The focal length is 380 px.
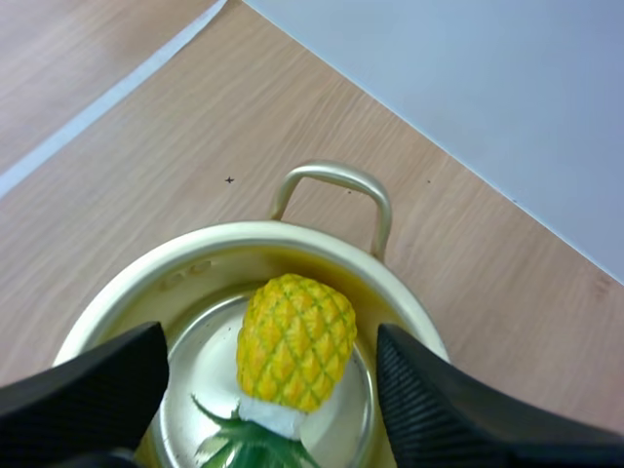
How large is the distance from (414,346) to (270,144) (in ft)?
0.642

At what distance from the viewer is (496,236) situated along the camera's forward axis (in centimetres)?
25.2

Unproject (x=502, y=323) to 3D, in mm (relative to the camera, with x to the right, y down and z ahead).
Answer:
(117, 54, 236)

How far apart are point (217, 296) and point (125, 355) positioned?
121mm

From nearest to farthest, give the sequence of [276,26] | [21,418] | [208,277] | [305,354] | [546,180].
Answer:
1. [21,418]
2. [305,354]
3. [208,277]
4. [546,180]
5. [276,26]

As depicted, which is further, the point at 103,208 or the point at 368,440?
the point at 103,208

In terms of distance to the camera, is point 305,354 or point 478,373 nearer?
point 305,354

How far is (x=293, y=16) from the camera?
290mm

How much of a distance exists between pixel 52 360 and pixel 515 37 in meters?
0.397

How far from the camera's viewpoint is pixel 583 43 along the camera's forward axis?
1.000 feet

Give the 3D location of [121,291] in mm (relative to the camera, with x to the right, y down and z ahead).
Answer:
(-81, 23, 158)

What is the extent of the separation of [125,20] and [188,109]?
9.3 centimetres

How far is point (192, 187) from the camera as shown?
24.9 cm

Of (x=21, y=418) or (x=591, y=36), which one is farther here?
(x=591, y=36)

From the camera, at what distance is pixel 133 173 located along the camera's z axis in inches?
9.80

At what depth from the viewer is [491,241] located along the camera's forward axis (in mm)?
251

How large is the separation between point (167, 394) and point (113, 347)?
0.132 m

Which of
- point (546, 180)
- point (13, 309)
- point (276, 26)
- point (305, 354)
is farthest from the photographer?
point (276, 26)

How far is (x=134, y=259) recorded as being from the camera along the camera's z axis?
0.764 ft

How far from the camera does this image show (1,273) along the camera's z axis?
0.226 m

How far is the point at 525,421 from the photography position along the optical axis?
6.0 centimetres

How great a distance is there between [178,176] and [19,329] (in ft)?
0.418

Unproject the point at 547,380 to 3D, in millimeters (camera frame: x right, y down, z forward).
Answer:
(141, 87, 228)
